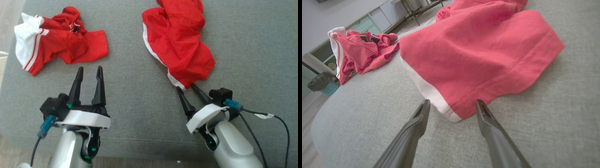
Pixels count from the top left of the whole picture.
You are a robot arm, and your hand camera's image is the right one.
Of pixel (325, 146) and pixel (325, 45), the one nearer the lens is pixel (325, 146).
Given the basket at (321, 82) and pixel (454, 138), the farther one from the lens is the basket at (321, 82).
Given pixel (549, 123) and pixel (368, 67), the farther one from the lens is pixel (368, 67).
Between pixel (367, 43) and pixel (327, 128), the one more in the foreground is pixel (327, 128).
